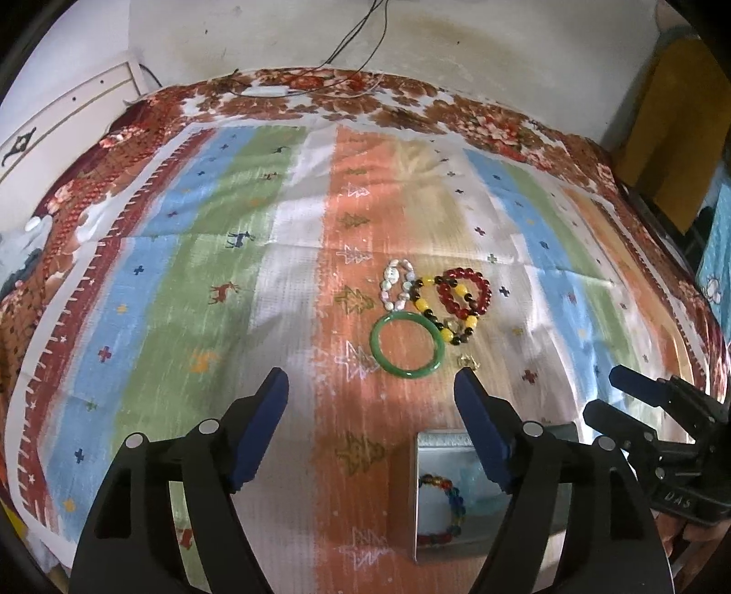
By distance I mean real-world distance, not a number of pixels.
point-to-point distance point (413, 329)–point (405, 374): 5.3 cm
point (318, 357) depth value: 24.6 cm
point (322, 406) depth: 21.9 cm
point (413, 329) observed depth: 28.4 cm
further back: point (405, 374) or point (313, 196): point (313, 196)
